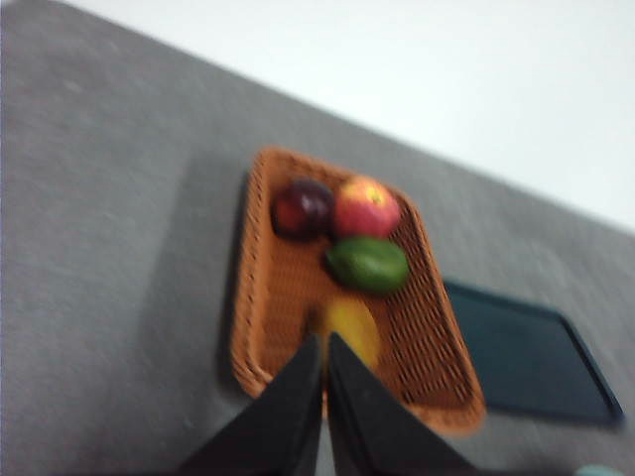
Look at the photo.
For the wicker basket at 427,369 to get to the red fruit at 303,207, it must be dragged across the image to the left.
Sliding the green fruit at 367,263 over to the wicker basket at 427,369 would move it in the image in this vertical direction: down.
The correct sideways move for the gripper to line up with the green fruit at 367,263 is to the right.
